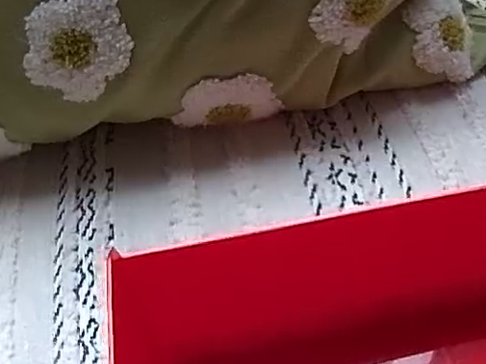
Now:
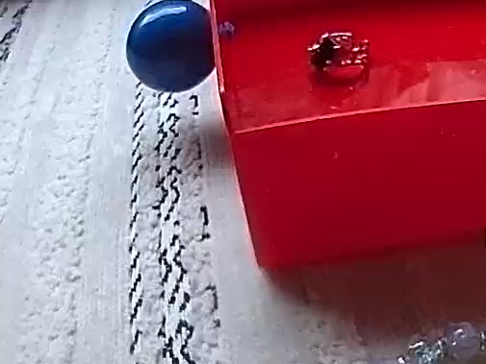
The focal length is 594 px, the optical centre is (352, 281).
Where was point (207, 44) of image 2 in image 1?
out of view
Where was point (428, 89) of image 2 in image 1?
out of view
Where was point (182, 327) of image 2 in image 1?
out of view
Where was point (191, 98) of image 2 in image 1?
out of view
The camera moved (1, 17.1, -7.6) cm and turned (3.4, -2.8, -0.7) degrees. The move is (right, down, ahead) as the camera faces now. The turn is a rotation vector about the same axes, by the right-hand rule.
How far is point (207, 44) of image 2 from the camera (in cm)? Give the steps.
In image 1: out of view, so can't triangulate
Depth by eye ≈ 18.6 cm
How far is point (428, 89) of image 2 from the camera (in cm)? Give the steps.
In image 1: out of view, so can't triangulate
Depth by eye ≈ 22.4 cm
